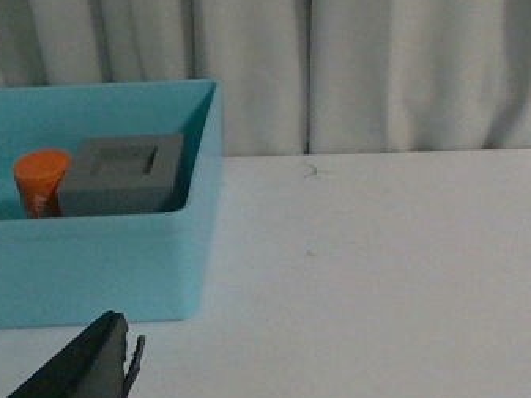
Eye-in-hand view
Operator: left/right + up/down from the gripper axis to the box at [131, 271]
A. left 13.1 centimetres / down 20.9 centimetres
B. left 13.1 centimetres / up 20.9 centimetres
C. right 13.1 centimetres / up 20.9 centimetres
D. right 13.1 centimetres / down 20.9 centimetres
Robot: A
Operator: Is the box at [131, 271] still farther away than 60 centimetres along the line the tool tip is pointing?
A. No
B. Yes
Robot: A
